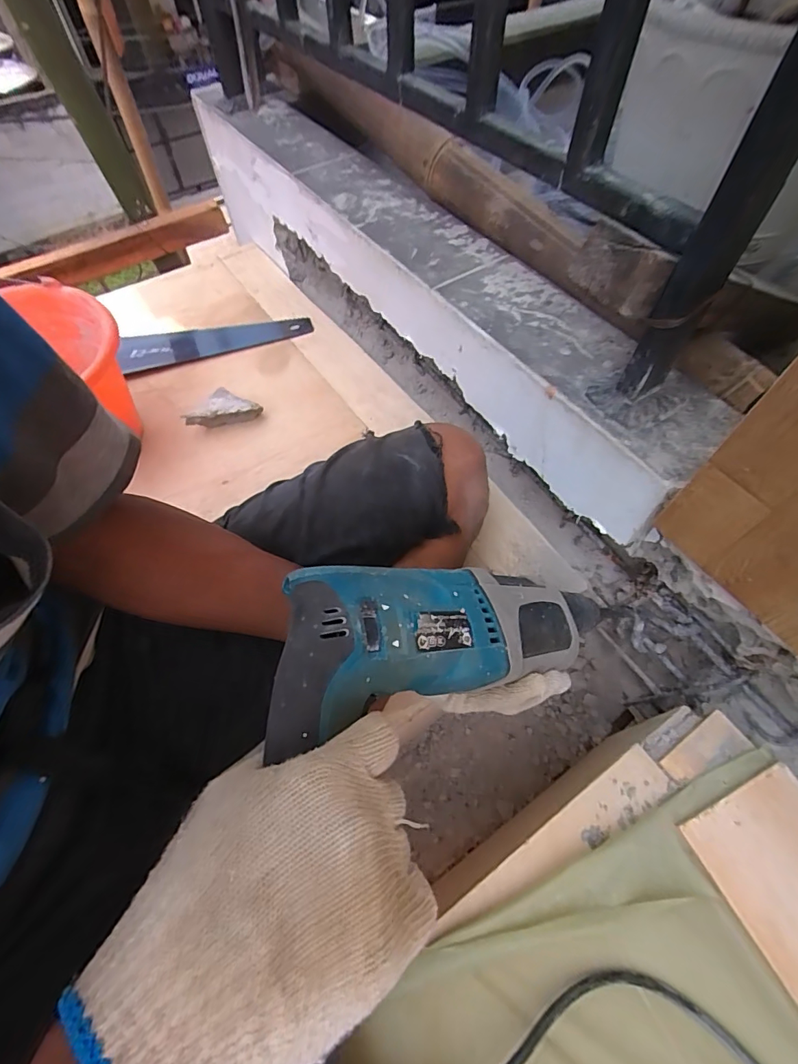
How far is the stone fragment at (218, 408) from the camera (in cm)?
64.9
